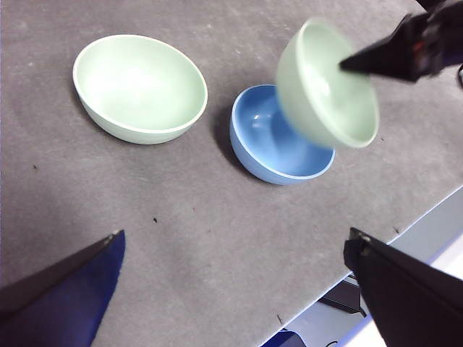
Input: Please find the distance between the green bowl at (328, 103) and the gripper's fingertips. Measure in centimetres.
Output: 31.4 centimetres.
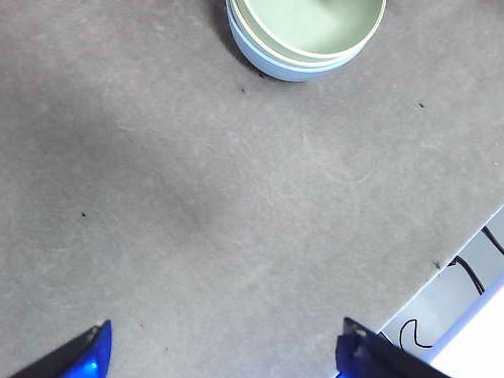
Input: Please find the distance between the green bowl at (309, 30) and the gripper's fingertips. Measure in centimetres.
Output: 41.1 centimetres.
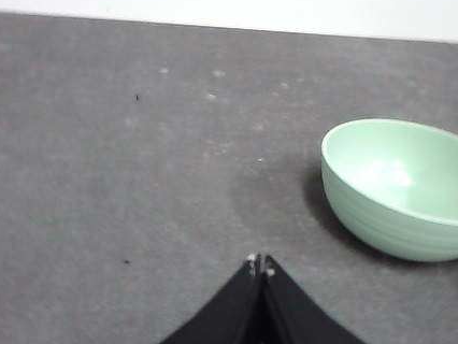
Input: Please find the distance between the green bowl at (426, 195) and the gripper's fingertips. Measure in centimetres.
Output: 28.7 centimetres.
